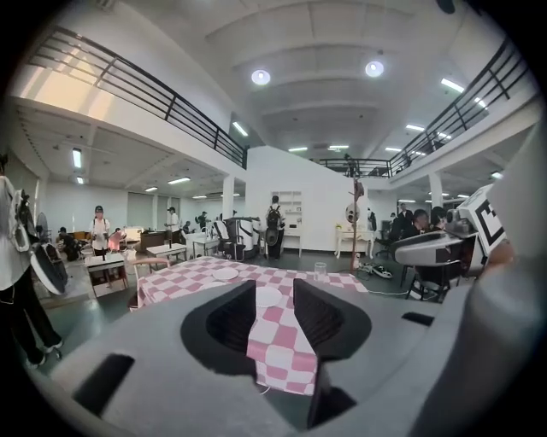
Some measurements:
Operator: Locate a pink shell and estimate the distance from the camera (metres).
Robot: This photo doesn't show any pink shell.
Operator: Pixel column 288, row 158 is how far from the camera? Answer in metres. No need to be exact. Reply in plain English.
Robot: I'd estimate 4.1 m.
